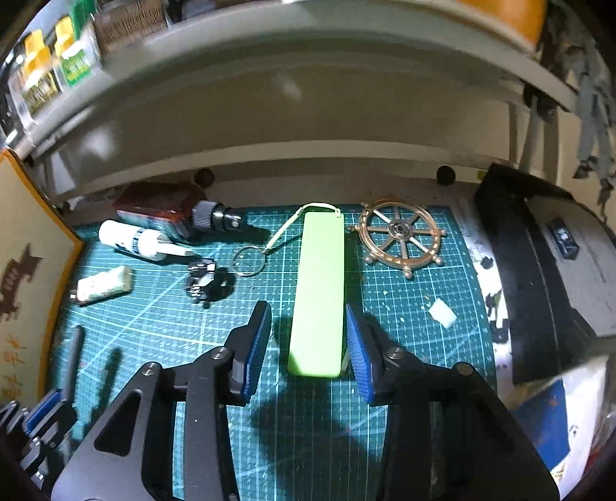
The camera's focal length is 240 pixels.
(1) If I drag the lime-green power bank straight toward the white tube, which way does it move in the image, right or left?
Solution: left
(2) In standard image coordinates, is the x value of the white tube less than half the image width?
Solution: yes
(3) In a left-right flipped copy of this picture, which side would the brown bottle at x=158, y=204 be on relative to the lime-green power bank, left or right?
Solution: right
(4) Measuring sideways from the brown bottle at x=158, y=204, which edge of the frame, right or left, could a ruler reach in the shortest distance?
Solution: left
